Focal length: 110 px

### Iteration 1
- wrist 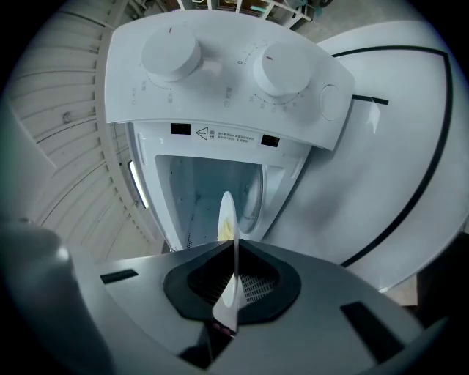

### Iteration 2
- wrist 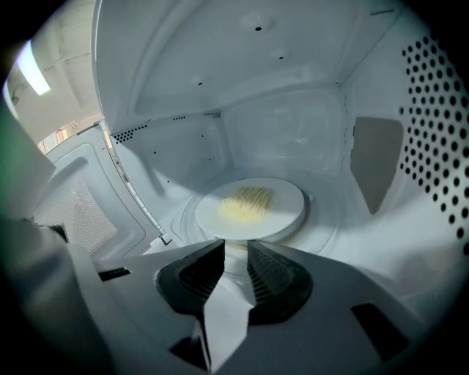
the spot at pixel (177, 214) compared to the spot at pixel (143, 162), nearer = the spot at pixel (143, 162)
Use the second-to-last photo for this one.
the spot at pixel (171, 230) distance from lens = 0.23 m
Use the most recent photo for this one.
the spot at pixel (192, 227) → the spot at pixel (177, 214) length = 0.06 m
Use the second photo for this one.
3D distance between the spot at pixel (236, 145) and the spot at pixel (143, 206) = 0.26 m
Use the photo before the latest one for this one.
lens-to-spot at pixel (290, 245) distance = 0.16 m
